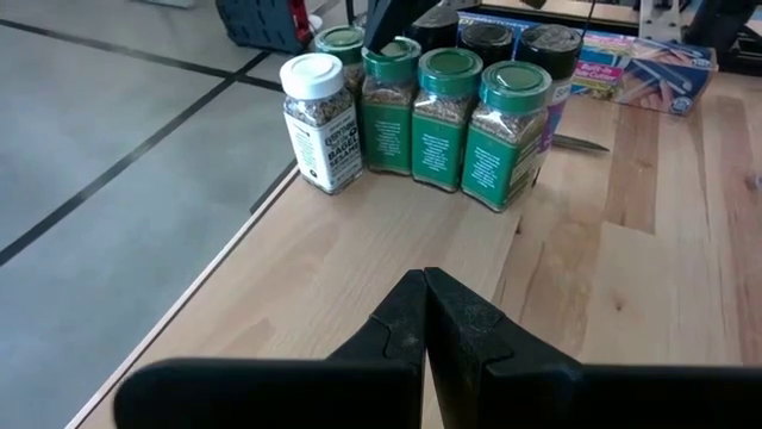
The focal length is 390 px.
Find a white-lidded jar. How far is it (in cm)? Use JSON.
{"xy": [318, 105], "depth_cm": 27.3}
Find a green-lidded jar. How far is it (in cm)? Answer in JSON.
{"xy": [508, 118], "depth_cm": 25.3}
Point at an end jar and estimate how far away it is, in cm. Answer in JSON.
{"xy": [389, 87], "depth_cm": 28.0}
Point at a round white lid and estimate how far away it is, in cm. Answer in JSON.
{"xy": [311, 72], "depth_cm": 26.7}
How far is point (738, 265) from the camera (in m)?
0.319
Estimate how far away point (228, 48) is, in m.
2.415
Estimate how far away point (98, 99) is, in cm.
211.0
